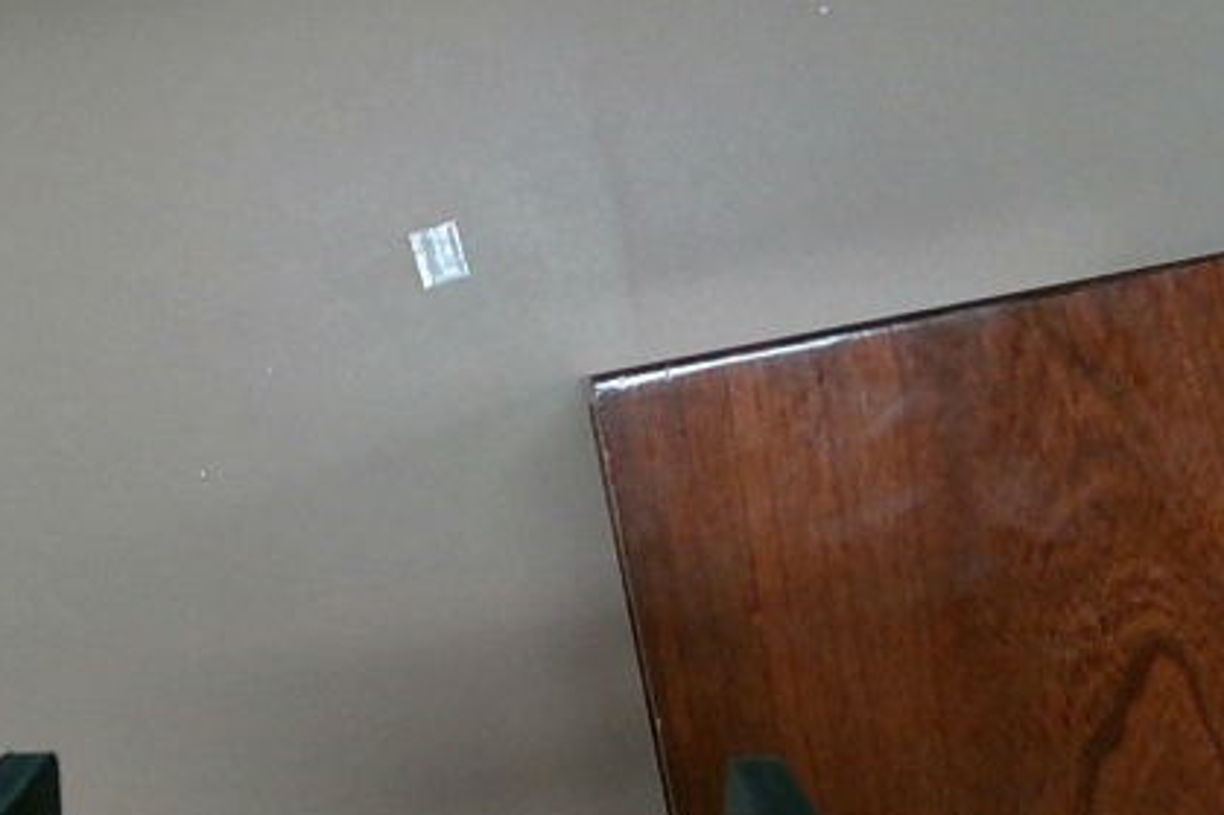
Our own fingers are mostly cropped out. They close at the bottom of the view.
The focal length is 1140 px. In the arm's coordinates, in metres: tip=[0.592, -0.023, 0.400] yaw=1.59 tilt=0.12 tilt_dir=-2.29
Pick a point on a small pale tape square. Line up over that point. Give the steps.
Small pale tape square: at (439, 252)
Spot straight below the gripper: (522, 476)
Error right in the image ~ -0.040 m
Error up in the image ~ 0.113 m
Image right, in the arm's axes = (cos(yaw), sin(yaw)) = (cos(1.59), sin(1.59)) = (-0.019, 1.000)
Image up, in the arm's axes = (-sin(yaw), cos(yaw)) = (-1.000, -0.019)
Move = error right * image right + error up * image up = -0.040 * (-0.019, 1.000) + 0.113 * (-1.000, -0.019) = (-0.112, -0.042) m
Target = tip + move = (0.592, -0.023) + (-0.112, -0.042) = (0.480, -0.065) m
Length of the move = sqrt((-0.112)**2 + (-0.042)**2) = 0.120 m
Lined up already (within 0.02 m)? 0.120 >= 0.02, so no
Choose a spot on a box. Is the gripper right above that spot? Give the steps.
Box: at (1047, 638)
Spot straight below the gripper: (522, 476)
Error right in the image ~ 0.172 m
Error up in the image ~ -0.029 m
Image right, in the arm's axes = (cos(yaw), sin(yaw)) = (cos(1.59), sin(1.59)) = (-0.019, 1.000)
Image up, in the arm's axes = (-sin(yaw), cos(yaw)) = (-1.000, -0.019)
Move = error right * image right + error up * image up = 0.172 * (-0.019, 1.000) + (-0.029) * (-1.000, -0.019) = (0.026, 0.173) m
Target = tip + move = (0.592, -0.023) + (0.026, 0.173) = (0.618, 0.150) m
Length of the move = sqrt(0.026**2 + 0.173**2) = 0.175 m
Lined up (within 0.02 m)? 0.175 >= 0.02, so no
